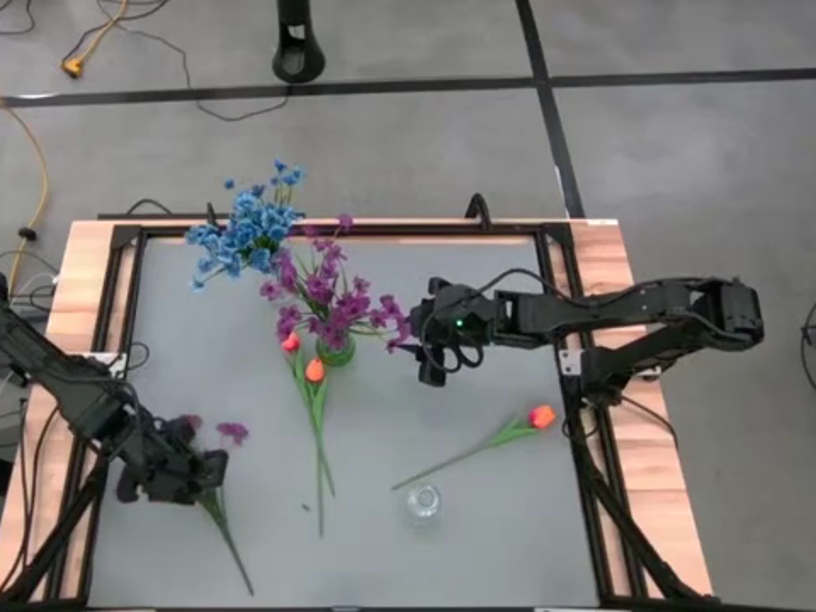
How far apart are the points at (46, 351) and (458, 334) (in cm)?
58.7
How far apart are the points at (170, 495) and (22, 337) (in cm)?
32.8
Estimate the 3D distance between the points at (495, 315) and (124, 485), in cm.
61.3
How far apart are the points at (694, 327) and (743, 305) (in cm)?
6.4
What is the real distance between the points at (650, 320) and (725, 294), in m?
0.10
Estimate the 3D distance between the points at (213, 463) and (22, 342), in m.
0.30
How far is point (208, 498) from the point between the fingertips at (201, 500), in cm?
2.6
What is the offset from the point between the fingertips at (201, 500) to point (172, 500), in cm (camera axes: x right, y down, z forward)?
-3.5, -1.4, -3.9
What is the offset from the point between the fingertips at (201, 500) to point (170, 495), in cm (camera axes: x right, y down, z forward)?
-3.8, -2.2, -3.9
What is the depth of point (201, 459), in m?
0.80
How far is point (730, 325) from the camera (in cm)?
67.2
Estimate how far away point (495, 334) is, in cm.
78.4
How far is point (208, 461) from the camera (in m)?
0.79
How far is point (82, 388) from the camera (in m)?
0.69
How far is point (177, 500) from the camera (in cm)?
84.4
